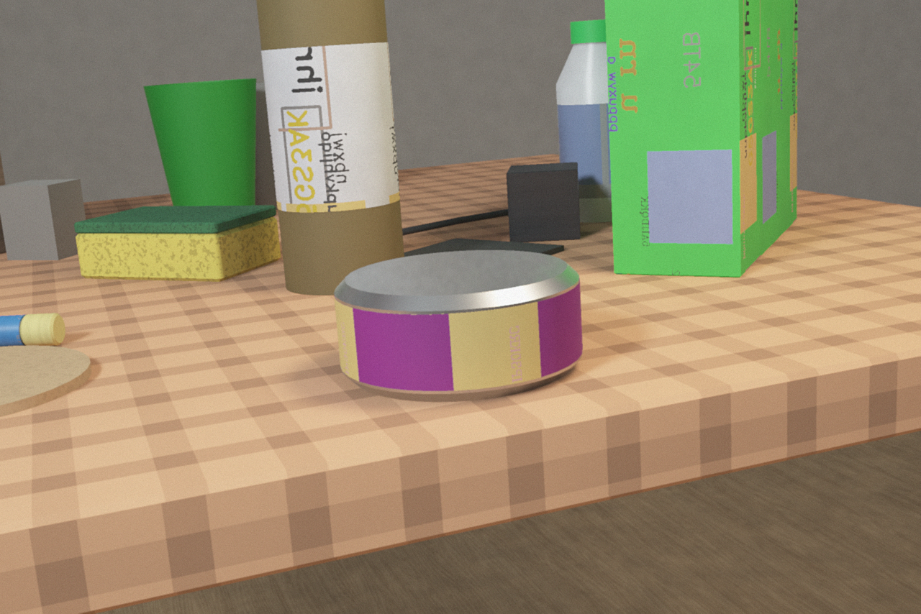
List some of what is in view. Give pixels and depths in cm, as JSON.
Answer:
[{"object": "sponge", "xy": [178, 243], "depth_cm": 57.8}, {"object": "cube", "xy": [543, 202], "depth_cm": 62.6}]

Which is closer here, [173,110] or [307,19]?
[307,19]

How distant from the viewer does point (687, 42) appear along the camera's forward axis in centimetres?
48.9

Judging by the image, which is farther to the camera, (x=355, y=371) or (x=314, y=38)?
(x=314, y=38)

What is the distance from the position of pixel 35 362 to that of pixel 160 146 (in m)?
0.370

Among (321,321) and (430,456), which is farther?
(321,321)

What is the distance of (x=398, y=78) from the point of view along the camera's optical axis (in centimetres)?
403.9

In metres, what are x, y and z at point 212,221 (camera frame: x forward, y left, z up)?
(0.571, 0.128, 0.044)

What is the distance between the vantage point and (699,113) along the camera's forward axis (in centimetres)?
49.4

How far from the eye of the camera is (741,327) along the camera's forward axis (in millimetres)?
420

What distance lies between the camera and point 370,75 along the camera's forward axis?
0.511 meters

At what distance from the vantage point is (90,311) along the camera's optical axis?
525 millimetres

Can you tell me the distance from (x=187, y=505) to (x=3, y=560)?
0.154 ft

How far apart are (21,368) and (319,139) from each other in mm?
169

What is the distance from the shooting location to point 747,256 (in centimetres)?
51.5

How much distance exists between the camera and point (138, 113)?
12.918 ft

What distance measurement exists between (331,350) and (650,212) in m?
0.175

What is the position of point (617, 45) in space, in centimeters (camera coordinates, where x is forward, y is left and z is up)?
(50.3, -7.1, 11.9)
